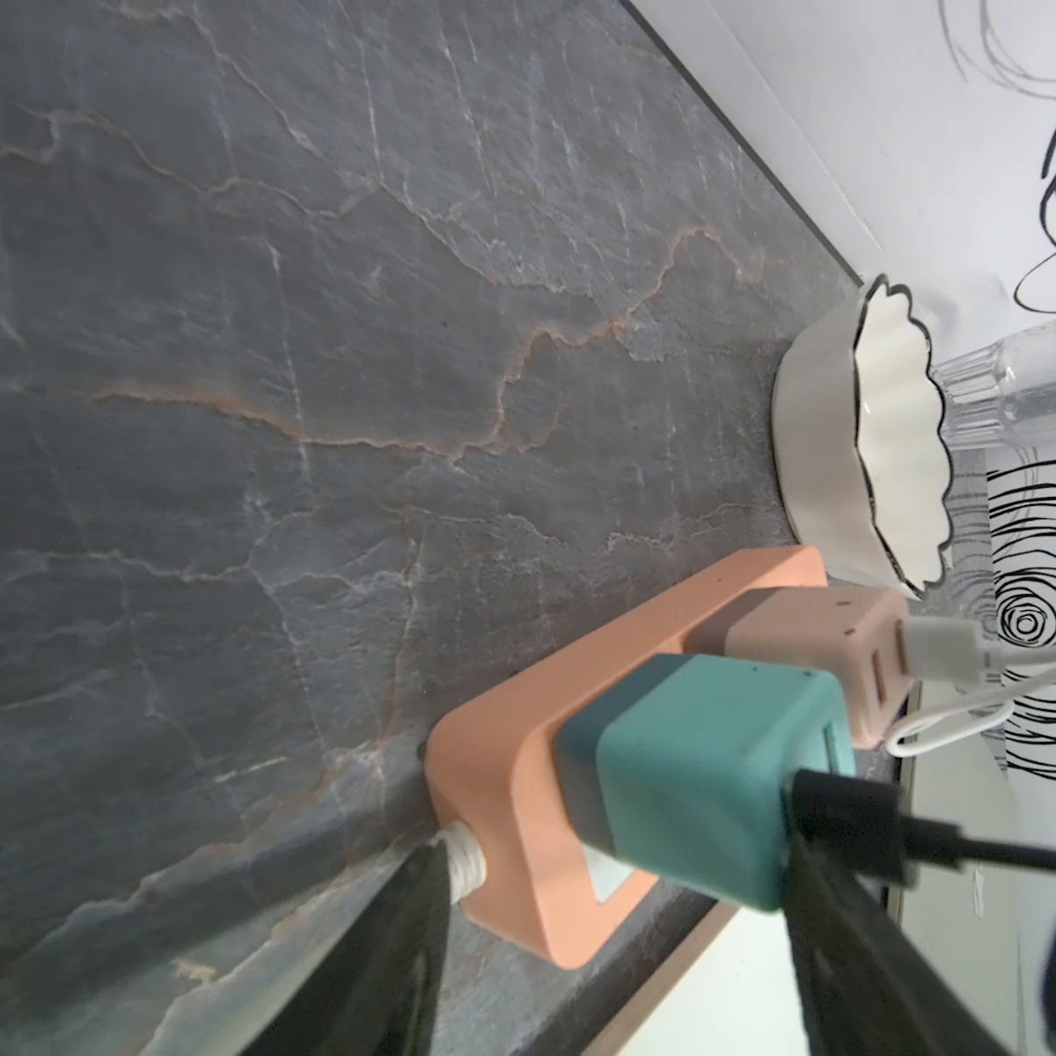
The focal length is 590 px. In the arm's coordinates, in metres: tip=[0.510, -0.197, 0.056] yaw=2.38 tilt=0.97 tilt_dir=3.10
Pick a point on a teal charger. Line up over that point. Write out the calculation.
Teal charger: at (679, 757)
Going straight down, the gripper lands at: (505, 825)
Error right in the picture ~ 0.010 m
Error up in the picture ~ 0.015 m
Picture right, in the arm's axes = (cos(yaw), sin(yaw)) = (cos(2.38), sin(2.38)) = (-0.724, 0.690)
Picture up, in the arm's axes = (-sin(yaw), cos(yaw)) = (-0.690, -0.724)
Move = error right * picture right + error up * picture up = 0.010 * (-0.724, 0.690) + 0.015 * (-0.690, -0.724) = (-0.018, -0.004) m
Target = tip + move = (0.510, -0.197) + (-0.018, -0.004) = (0.492, -0.201) m
Distance to move = sqrt((-0.018)**2 + (-0.004)**2) = 0.018 m
Lined up before the move (within 0.02 m)? 0.018 < 0.02, so yes
